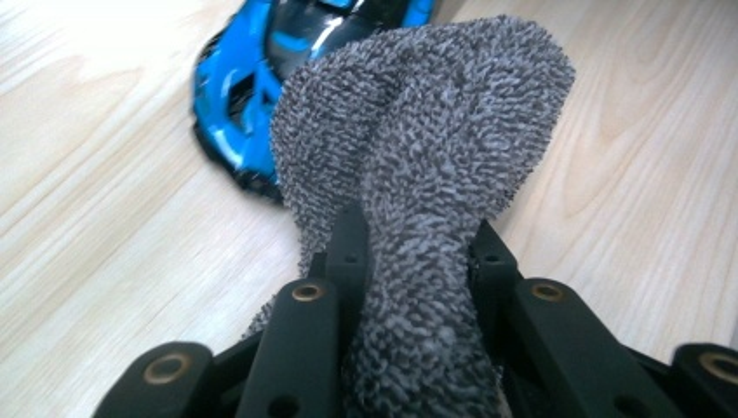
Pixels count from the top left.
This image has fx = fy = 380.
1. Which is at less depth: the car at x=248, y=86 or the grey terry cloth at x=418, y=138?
the grey terry cloth
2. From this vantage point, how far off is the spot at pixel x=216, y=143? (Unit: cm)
12.5 cm
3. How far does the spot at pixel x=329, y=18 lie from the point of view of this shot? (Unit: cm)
12.9 cm
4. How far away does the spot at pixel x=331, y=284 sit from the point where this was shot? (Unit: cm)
7.0 cm
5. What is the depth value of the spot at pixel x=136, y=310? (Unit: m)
0.119 m
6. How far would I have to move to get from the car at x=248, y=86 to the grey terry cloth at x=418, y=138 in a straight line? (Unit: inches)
3.0 in
